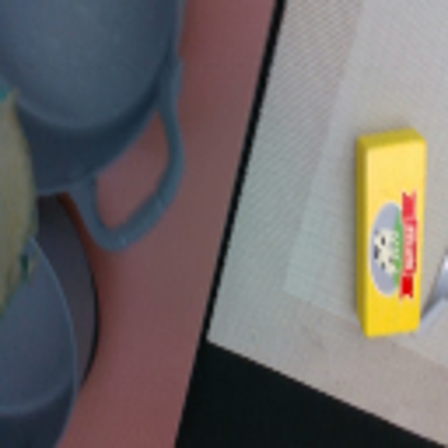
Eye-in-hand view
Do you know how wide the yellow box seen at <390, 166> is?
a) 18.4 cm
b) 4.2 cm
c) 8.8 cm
b
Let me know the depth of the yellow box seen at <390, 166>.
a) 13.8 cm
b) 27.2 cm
b
